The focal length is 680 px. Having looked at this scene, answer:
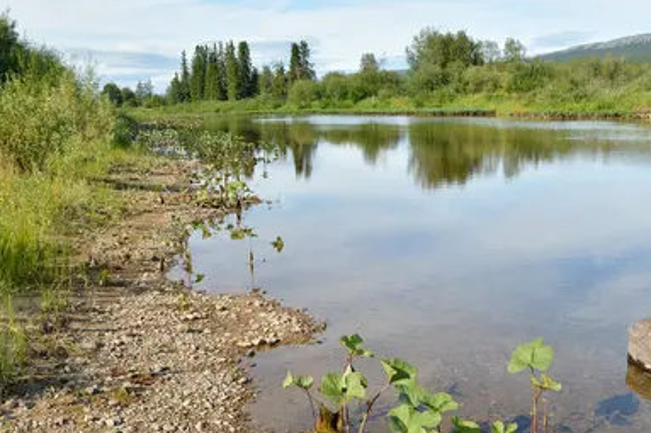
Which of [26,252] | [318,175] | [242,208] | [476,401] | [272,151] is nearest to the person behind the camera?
[476,401]

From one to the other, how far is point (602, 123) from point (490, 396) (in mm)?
52462

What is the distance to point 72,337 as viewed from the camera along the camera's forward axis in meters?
8.57

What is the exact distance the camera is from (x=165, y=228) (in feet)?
52.8

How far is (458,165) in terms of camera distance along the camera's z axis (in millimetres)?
29699

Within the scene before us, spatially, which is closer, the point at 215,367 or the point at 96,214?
the point at 215,367

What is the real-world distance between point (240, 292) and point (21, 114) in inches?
357

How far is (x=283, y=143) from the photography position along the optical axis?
4426 centimetres

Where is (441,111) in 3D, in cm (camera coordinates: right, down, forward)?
(1319, -1196, 7826)

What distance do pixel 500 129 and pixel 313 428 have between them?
45.5 m

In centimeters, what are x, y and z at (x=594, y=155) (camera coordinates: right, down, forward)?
(1259, -286, 3188)

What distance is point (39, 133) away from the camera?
17398mm

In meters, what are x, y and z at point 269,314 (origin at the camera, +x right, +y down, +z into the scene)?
(-0.82, 1.45, 9.98)

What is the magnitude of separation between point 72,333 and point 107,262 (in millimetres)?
3932

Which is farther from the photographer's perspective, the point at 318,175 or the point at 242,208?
the point at 318,175

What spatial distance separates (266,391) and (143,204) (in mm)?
12329

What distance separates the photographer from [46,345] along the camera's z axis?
8177 mm

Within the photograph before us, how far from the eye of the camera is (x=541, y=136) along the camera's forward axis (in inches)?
1704

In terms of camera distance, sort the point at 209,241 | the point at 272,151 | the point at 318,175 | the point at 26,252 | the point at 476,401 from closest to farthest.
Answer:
1. the point at 476,401
2. the point at 26,252
3. the point at 209,241
4. the point at 318,175
5. the point at 272,151

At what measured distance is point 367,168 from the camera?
30.0 m

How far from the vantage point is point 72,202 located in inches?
623

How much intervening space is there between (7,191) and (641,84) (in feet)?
223
